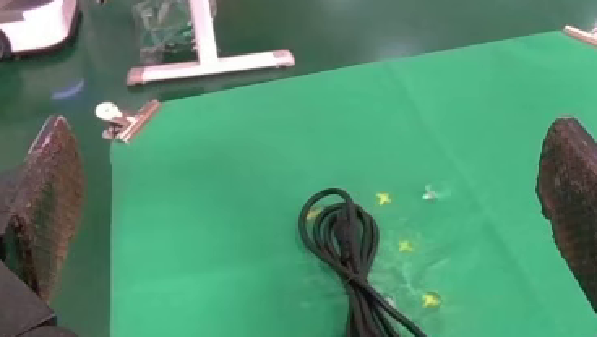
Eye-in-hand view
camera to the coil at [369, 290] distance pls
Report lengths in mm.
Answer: Around 563 millimeters
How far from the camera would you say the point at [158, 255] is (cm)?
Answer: Around 63.7 centimeters
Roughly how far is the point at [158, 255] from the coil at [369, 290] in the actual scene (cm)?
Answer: Around 19.5 centimeters
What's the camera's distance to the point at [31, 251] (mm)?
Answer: Around 112 millimeters
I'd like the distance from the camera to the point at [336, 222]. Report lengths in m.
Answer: Around 0.644 meters
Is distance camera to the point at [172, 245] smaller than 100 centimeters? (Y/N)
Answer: Y
